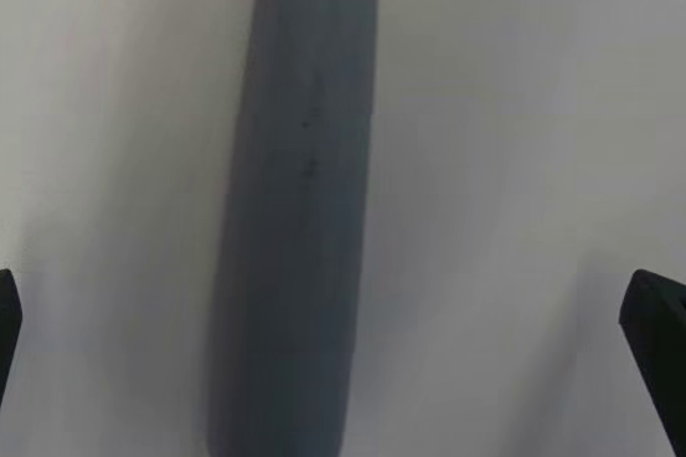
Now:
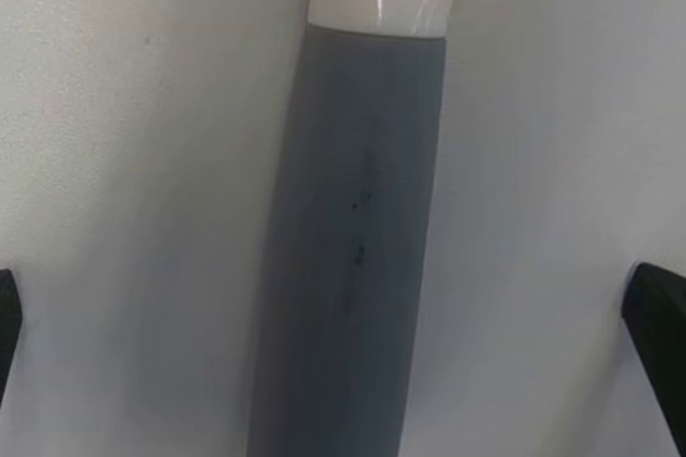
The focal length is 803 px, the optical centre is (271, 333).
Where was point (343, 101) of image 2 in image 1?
[293, 34]
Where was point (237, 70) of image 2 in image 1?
[199, 26]
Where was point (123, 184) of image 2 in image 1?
[97, 131]
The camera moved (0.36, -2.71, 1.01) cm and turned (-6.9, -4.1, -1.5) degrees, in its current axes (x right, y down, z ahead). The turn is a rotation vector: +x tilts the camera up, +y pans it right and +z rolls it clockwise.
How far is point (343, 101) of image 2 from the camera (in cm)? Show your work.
In image 1: (293, 34)
Lens distortion: small
Without the rotation = (293, 34) rotated by (6.9, 4.1, 1.5) degrees = (363, -82)
Shift in y = -82 - 101 = -183 px
Pixels from centre = -82 - 333 = -415 px
Depth = (focal length * move down - pixels from centre * move ahead) / shift = (803 * (-2.71) - (-415) * 1.01) / (-183) = (-2176.13 - (-419.15)) / (-183) = -1756.98 / (-183) = 9.6 cm
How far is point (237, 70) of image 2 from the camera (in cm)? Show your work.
In image 1: (199, 26)
Lens distortion: small
Without the rotation = (199, 26) rotated by (6.9, 4.1, 1.5) degrees = (264, -91)
Shift in y = -91 - 70 = -161 px
Pixels from centre = -91 - 333 = -424 px
Depth = (focal length * move down - pixels from centre * move ahead) / shift = (803 * (-2.71) - (-424) * 1.01) / (-161) = (-2176.13 - (-428.24)) / (-161) = -1747.89 / (-161) = 10.9 cm
